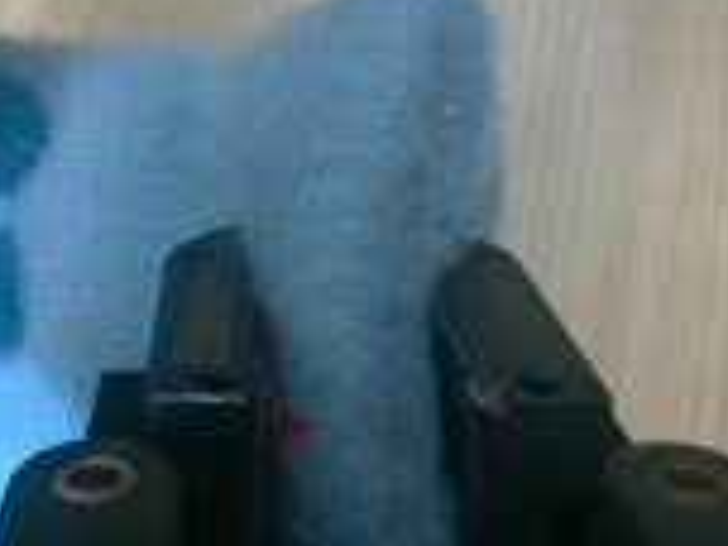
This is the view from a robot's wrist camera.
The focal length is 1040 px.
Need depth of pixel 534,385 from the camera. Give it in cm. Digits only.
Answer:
7.7
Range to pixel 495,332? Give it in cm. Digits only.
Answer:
8.2
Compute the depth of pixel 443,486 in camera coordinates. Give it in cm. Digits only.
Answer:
8.3
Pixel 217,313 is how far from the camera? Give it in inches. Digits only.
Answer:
3.2
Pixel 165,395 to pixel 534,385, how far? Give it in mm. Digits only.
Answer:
27
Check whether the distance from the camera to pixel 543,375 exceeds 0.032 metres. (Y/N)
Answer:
Y
